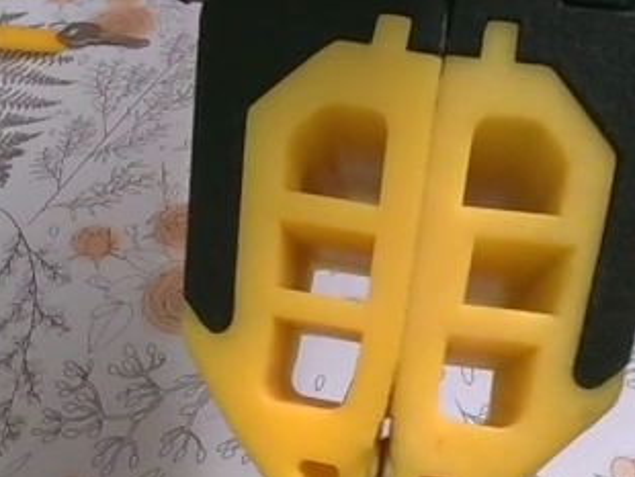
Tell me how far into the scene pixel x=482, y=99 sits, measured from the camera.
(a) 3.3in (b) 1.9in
a
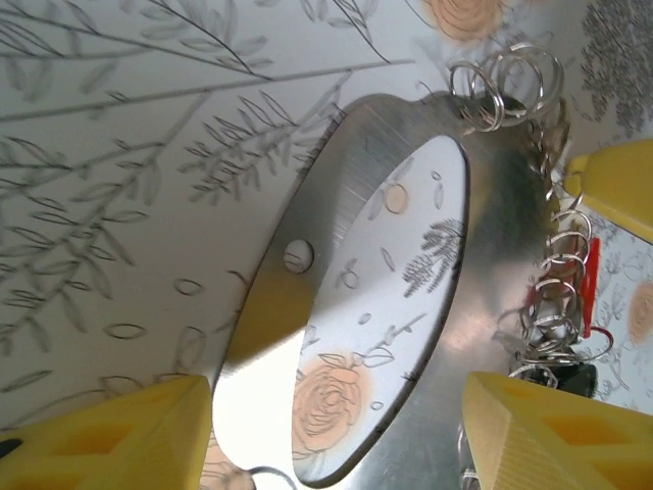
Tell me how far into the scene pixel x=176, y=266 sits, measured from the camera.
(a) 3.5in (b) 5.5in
a
